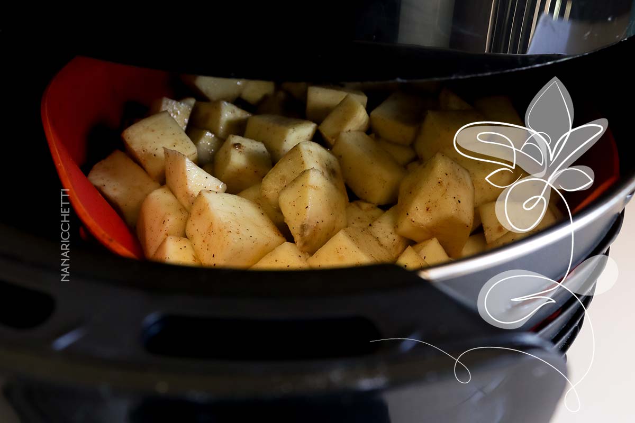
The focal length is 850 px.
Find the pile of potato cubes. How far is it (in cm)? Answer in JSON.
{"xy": [307, 177], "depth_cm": 25.3}
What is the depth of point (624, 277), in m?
0.303
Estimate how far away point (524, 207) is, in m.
0.261
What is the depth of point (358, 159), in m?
0.279
